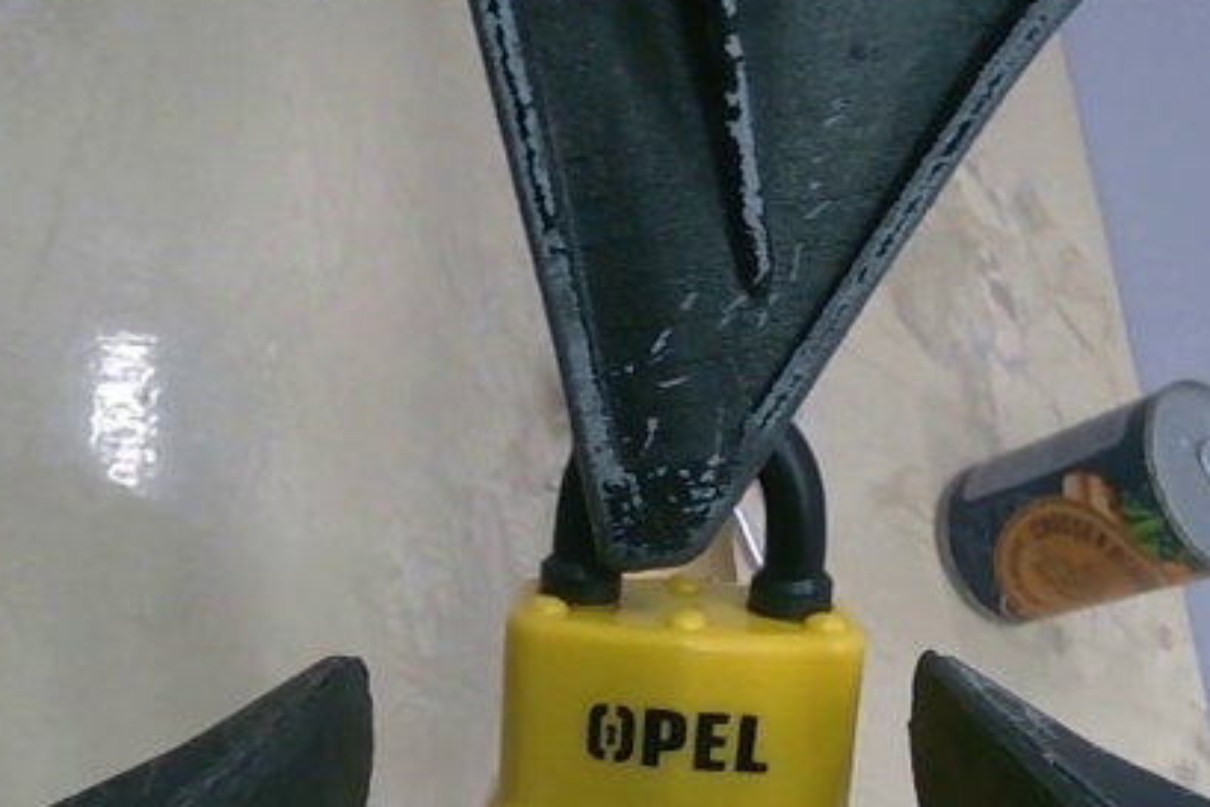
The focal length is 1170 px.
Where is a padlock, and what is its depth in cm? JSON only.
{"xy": [670, 802], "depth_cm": 13.9}
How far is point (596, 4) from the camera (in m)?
0.12
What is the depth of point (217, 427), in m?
0.35
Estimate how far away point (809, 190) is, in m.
0.12
